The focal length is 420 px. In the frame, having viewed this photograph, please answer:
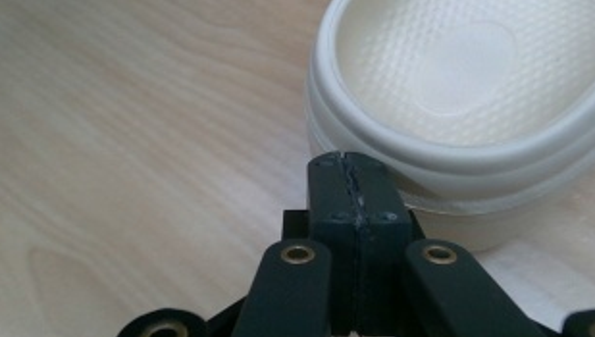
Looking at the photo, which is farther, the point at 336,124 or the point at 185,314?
the point at 336,124

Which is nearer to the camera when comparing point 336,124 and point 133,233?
point 336,124

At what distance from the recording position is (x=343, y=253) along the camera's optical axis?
80mm

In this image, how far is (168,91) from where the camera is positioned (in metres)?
0.193

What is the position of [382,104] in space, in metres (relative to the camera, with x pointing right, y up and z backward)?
(0.027, 0.020, -0.134)

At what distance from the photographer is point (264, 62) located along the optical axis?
191mm

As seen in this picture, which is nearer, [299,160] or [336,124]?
[336,124]

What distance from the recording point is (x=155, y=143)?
0.595ft

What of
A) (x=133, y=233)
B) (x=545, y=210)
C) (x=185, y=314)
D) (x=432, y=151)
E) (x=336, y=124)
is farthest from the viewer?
(x=133, y=233)

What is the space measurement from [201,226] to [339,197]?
0.090 metres

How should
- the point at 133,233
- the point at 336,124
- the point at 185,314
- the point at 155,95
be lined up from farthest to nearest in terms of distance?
the point at 155,95 → the point at 133,233 → the point at 336,124 → the point at 185,314

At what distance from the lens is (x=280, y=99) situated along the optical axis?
0.182 meters

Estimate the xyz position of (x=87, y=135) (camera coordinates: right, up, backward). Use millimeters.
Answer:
(-93, 15, -189)

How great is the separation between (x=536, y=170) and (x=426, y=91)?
0.048m

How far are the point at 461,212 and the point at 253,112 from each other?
3.96 inches

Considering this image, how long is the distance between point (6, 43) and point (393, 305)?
0.241 metres

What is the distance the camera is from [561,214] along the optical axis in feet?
0.470

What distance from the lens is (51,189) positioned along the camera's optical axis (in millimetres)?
180

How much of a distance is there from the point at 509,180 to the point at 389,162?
0.095 feet

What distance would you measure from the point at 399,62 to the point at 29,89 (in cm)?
17.7

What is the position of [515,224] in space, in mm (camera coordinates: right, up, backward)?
(74, -19, -139)

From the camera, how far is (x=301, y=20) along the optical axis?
19.9 centimetres

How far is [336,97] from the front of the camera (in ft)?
0.370
